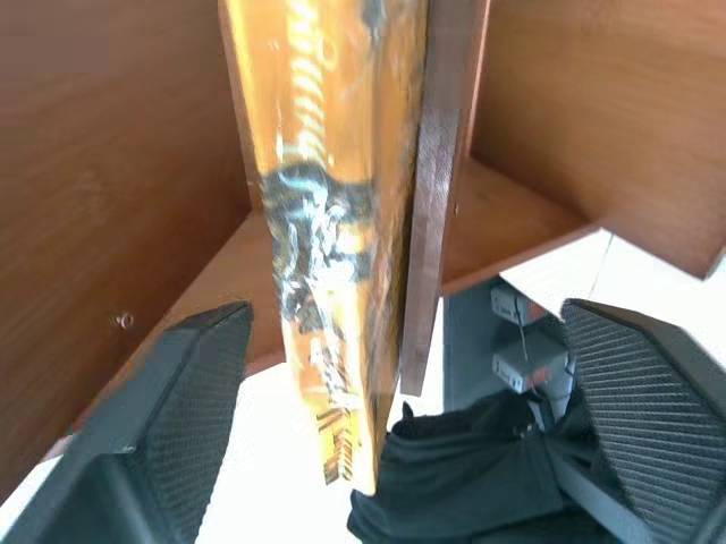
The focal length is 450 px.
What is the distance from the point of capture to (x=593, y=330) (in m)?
0.090

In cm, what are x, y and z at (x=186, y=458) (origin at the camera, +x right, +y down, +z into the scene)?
(-2.8, 2.9, 7.0)

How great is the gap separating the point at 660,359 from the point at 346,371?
2.49 inches

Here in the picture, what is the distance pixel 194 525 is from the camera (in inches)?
2.88

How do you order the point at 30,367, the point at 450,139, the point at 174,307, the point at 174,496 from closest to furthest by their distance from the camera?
the point at 174,496
the point at 450,139
the point at 30,367
the point at 174,307

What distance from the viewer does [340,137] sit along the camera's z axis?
74 millimetres

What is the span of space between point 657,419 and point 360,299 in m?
0.056

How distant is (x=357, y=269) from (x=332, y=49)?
0.127 feet

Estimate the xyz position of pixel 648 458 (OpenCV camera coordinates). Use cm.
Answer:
(5.0, 3.2, 7.7)

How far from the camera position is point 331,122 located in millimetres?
73

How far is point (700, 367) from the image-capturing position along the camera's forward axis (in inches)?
2.59

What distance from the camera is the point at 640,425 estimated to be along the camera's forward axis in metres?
0.078

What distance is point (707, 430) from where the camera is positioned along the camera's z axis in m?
0.061

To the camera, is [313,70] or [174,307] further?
[174,307]

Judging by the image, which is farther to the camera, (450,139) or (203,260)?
(203,260)

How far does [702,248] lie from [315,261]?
0.793 feet

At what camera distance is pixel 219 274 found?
0.279 metres

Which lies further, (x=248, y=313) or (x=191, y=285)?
(x=191, y=285)

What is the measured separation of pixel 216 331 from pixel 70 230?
13.7cm

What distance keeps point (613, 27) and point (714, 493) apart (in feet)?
0.840

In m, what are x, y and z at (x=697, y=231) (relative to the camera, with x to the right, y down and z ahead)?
(0.178, -0.023, 0.235)

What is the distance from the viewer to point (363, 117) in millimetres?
73

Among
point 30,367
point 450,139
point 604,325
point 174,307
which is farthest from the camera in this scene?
point 174,307
